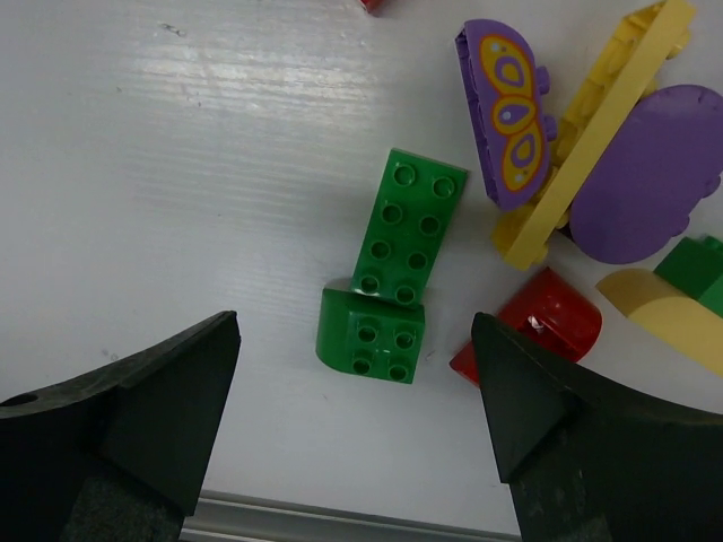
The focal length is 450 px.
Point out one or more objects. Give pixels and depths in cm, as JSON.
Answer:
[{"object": "green eight-stud brick", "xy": [404, 232], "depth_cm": 18.4}, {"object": "yellow bar", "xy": [593, 124], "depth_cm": 14.5}, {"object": "small green rounded brick", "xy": [371, 342], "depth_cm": 19.1}, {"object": "red rounded brick", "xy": [542, 322], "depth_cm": 18.0}]

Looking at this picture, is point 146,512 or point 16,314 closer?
point 146,512

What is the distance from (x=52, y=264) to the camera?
0.212 metres

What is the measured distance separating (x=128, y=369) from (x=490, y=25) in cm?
13.9

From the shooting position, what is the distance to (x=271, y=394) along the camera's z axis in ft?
0.748

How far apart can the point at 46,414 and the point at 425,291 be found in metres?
0.156

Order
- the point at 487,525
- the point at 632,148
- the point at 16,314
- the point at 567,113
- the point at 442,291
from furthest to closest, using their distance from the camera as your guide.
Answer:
the point at 487,525 > the point at 16,314 > the point at 442,291 > the point at 567,113 > the point at 632,148

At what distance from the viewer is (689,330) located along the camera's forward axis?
168 millimetres

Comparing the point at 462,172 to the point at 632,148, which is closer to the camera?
the point at 632,148

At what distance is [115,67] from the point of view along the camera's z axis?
0.179 meters

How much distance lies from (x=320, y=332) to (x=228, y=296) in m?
0.048

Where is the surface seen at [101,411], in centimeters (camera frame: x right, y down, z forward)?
(-4.6, 2.5, 7.5)

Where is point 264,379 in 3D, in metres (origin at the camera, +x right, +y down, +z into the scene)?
(-0.054, 0.057, 0.225)

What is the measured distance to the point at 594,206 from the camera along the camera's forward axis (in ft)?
0.504

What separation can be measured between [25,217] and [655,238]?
26.8 centimetres

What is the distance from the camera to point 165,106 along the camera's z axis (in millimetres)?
183

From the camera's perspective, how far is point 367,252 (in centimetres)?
18.7

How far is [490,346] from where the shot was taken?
0.418ft
